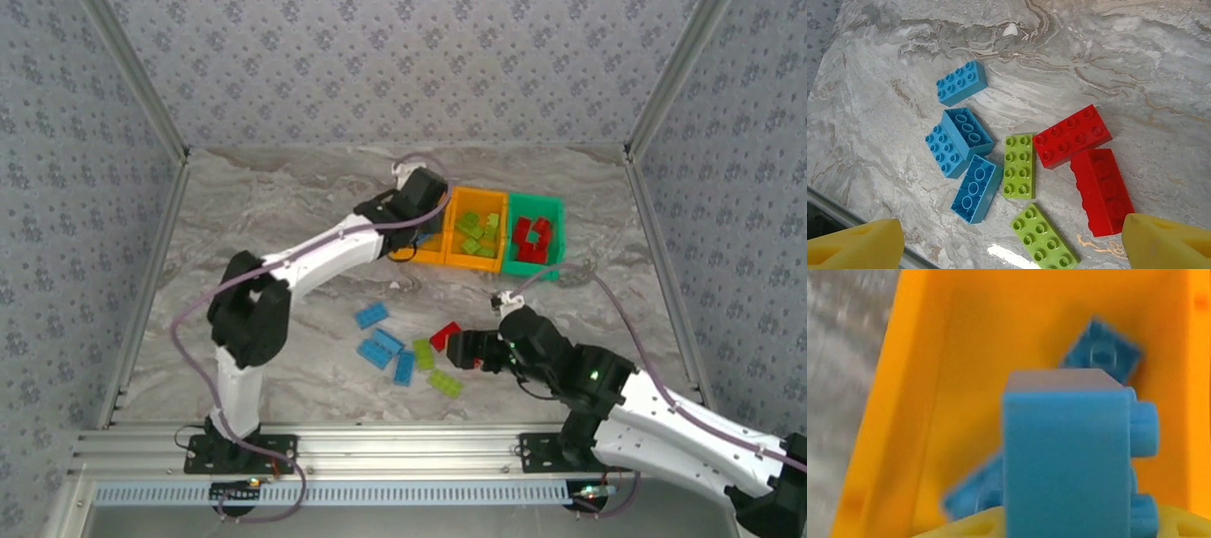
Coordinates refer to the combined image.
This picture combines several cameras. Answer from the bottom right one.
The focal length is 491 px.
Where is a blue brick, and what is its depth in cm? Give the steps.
Location: (1068, 477)
Endpoints: (1003, 508), (1130, 511)
Size in pixels = √((1130 − 1003)² + (511 − 508)²) = 127 px
True size ≈ 1.9 cm
Depth = focal length × true size ÷ size in pixels = 491 × 1.9 ÷ 127 = 7.3 cm
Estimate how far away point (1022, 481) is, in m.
0.071
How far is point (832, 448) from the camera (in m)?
0.225
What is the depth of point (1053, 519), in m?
0.072
